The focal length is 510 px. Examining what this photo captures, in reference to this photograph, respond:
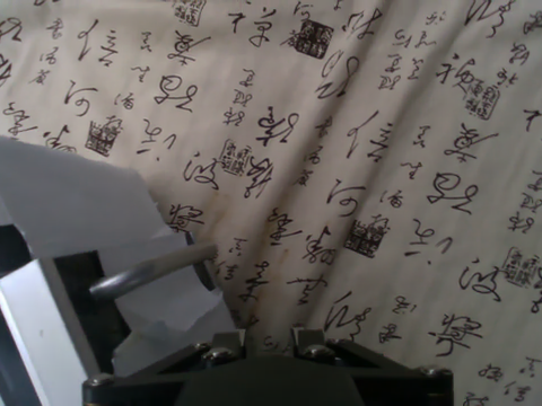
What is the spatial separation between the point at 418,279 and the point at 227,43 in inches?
11.48

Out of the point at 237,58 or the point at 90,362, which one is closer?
the point at 90,362

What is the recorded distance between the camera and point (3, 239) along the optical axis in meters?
0.268

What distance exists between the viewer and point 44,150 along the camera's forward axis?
331 millimetres

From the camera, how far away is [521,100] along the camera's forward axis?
1.513ft

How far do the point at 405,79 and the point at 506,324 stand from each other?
9.51 inches

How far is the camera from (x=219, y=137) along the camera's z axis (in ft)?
1.657

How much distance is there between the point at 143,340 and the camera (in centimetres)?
30.5

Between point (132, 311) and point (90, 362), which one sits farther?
point (132, 311)

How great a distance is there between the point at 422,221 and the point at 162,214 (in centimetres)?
25.4

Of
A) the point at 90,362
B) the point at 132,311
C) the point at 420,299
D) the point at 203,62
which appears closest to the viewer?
the point at 90,362

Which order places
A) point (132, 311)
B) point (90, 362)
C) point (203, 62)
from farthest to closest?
1. point (203, 62)
2. point (132, 311)
3. point (90, 362)

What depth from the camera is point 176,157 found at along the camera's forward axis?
20.14 inches

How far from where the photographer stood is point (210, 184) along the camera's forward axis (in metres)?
0.506

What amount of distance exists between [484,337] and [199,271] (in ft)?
0.873

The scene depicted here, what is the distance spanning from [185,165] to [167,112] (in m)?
0.057

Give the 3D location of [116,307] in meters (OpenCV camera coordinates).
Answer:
(-0.089, 0.060, 0.295)

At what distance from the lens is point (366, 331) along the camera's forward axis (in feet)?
1.585

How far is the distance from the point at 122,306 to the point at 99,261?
0.030 meters

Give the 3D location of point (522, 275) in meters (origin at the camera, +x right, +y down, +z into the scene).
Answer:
(0.227, 0.066, 0.461)

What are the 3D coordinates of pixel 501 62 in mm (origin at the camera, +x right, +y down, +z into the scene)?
(210, -128, 464)

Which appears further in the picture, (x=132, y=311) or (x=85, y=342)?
(x=132, y=311)

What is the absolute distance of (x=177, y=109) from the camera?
0.512 m
